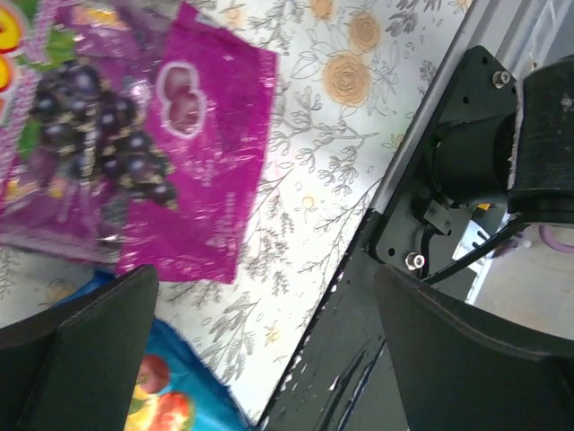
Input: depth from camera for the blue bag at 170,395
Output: 20.7 cm
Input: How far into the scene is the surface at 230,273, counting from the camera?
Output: 21.6 cm
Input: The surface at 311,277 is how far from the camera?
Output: 27.9 cm
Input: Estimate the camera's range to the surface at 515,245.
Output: 35.0 cm
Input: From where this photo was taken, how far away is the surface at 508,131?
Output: 25.0 cm
